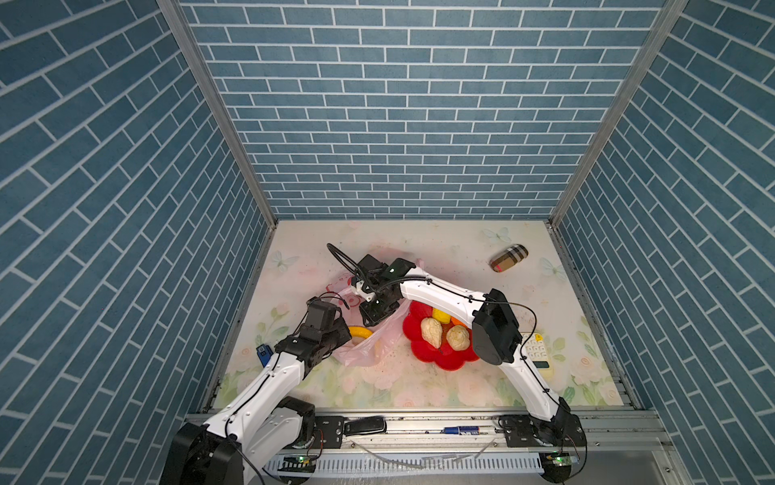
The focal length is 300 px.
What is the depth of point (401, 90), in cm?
86.9
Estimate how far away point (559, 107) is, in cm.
91.2
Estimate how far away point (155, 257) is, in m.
0.672
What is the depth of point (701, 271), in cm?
66.0
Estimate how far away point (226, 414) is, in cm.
44.7
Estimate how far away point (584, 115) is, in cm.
93.7
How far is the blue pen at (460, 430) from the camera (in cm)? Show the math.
Physical size ≈ 9.8 cm
Opposite edges: (440, 430), (480, 430)
Apparent size = 480 - 440 = 40 px
Depth = focal length · physical size / apparent size = 300 · 9.8 / 40 = 73.5 cm
